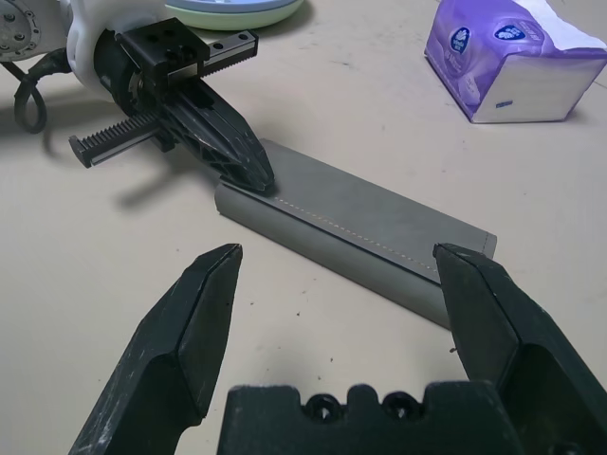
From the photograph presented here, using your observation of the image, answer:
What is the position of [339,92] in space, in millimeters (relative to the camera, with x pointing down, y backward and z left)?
(-119, -332, -35)

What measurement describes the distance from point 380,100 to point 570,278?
0.20 metres

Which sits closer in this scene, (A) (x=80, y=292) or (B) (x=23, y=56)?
(A) (x=80, y=292)

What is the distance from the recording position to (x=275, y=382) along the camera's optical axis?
0.550 ft

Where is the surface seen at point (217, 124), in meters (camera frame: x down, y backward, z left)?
(-0.055, -0.204, 0.045)

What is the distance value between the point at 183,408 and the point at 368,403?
0.149 ft

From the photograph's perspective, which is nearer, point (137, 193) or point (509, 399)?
point (509, 399)

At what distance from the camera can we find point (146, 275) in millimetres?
196

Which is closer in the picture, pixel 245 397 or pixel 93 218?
pixel 245 397

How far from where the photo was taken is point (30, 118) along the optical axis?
0.27 m

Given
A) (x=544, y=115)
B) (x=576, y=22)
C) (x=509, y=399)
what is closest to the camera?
(x=509, y=399)

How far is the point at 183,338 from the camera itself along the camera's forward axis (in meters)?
0.08

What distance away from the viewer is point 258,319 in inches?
7.34

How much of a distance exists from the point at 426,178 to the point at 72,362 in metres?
0.24

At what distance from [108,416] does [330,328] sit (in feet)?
0.44

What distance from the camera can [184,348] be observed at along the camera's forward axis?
0.256 ft

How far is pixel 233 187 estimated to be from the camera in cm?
21.5

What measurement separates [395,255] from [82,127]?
237 millimetres

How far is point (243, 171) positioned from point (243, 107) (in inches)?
4.80

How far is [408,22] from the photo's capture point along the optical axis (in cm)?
44.9

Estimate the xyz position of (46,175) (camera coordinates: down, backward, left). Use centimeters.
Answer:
(-3.2, -23.5, 16.1)

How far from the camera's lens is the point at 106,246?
205 millimetres

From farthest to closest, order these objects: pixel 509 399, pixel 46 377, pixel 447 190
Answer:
1. pixel 447 190
2. pixel 46 377
3. pixel 509 399
